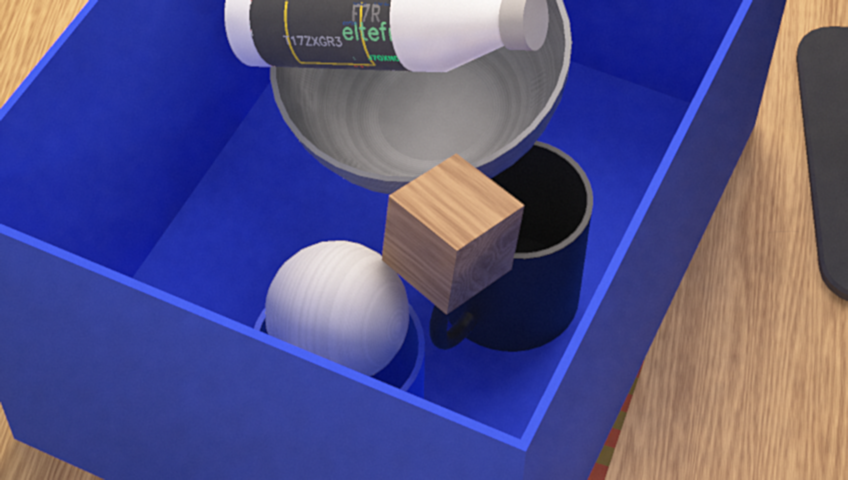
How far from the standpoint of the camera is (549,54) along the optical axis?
948 millimetres

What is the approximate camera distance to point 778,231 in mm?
1057

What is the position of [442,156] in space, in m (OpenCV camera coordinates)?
(0.010, -0.047, 0.962)

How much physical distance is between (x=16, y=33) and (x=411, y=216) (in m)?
0.44

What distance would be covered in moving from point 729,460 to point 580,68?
29.7 cm

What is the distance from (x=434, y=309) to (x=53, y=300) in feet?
0.72

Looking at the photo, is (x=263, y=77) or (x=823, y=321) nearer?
(x=823, y=321)

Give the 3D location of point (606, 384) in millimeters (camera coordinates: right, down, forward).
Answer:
(93, 74, 882)

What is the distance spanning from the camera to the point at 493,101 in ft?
3.19

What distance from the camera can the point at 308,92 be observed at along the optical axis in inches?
37.89

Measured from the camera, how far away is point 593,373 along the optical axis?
0.82 metres

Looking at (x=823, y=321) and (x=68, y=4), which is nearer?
(x=823, y=321)

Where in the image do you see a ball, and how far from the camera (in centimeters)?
[339, 306], 83.3 centimeters

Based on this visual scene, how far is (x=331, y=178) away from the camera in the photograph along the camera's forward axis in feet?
3.53

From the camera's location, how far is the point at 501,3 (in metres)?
0.83

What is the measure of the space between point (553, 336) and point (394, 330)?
0.18m

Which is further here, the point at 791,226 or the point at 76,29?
the point at 791,226

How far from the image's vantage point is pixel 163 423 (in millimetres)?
860
